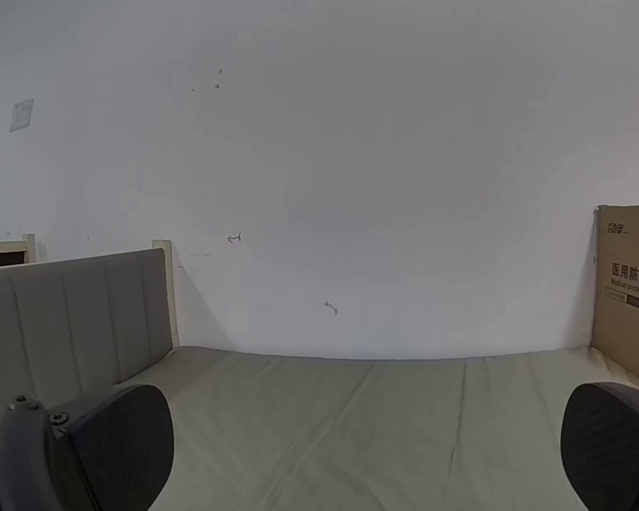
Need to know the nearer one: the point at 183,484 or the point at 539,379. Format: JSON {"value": "point at 183,484"}
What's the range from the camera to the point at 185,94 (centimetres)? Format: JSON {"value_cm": 118.9}
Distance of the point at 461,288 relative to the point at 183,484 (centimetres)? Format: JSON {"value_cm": 94.2}
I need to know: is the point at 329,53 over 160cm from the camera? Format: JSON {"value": false}
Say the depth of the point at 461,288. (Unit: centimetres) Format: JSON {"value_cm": 107.4}
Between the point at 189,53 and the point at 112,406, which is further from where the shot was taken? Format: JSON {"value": "point at 189,53"}
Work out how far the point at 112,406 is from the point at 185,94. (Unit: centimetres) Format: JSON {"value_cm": 136.4}
